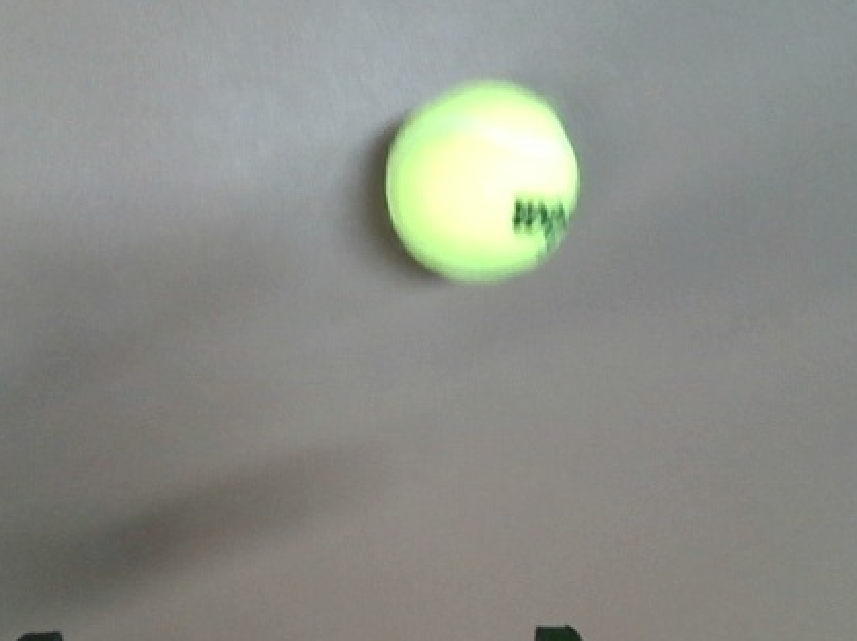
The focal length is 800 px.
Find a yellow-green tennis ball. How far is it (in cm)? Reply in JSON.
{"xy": [483, 165], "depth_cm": 25.6}
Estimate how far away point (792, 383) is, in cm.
36.0
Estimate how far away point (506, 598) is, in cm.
35.8
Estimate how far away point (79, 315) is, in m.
0.301
